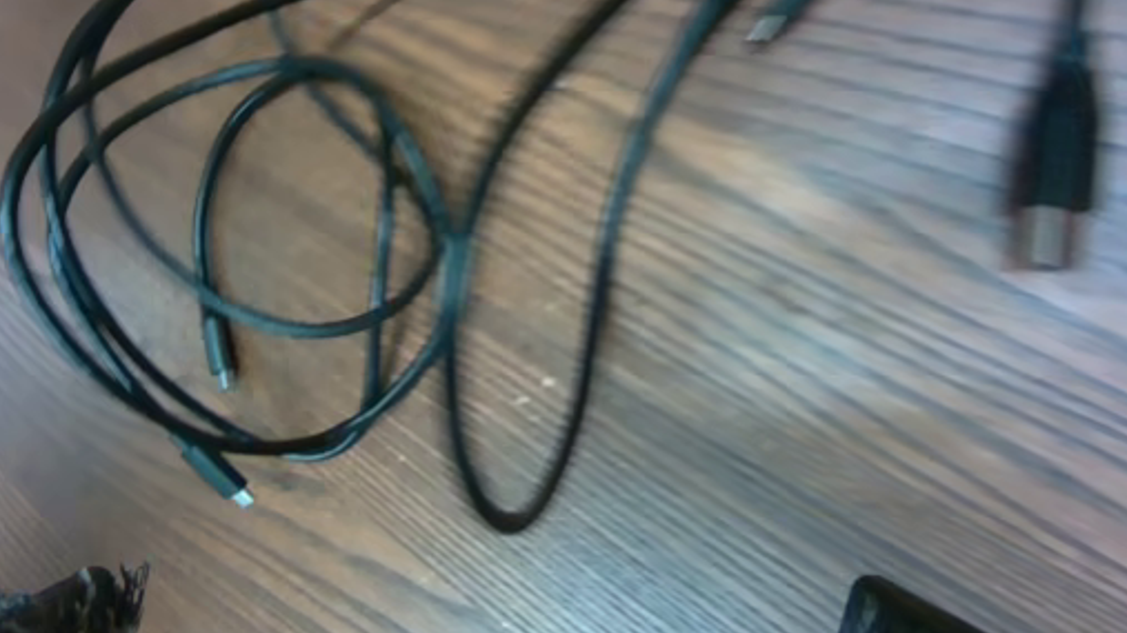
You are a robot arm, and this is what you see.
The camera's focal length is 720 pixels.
shallower of the connector at pixel column 207, row 463 and the small plug at pixel column 1052, row 192 = small plug
longest side of the small plug at pixel column 1052, row 192 (millimeters) = 47
spatial distance the connector at pixel column 207, row 463 to the small plug at pixel column 1052, row 192 (millimeters) = 256
